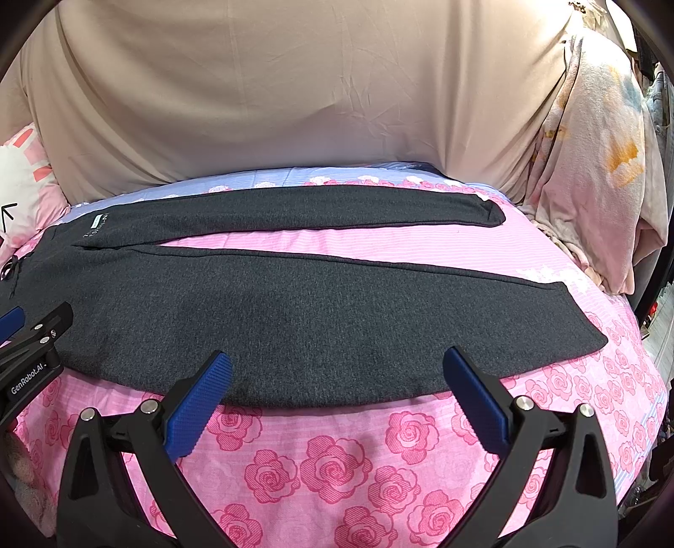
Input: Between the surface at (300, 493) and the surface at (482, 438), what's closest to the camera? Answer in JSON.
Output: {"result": "surface at (482, 438)"}
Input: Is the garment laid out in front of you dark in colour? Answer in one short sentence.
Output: Yes, the garment is dark grey.
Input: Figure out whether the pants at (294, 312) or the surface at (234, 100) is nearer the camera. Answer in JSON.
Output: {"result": "pants at (294, 312)"}
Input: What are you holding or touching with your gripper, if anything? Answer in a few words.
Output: Nothing, the jaws are open
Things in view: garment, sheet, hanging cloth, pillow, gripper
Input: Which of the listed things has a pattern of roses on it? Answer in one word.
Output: Sheet
